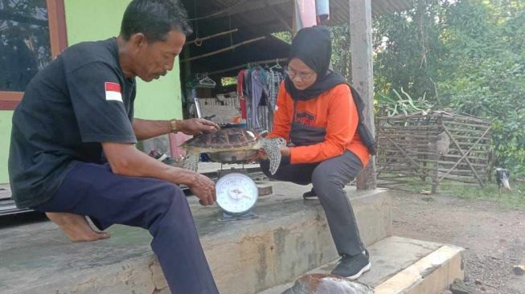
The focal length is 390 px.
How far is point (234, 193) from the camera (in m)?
2.555
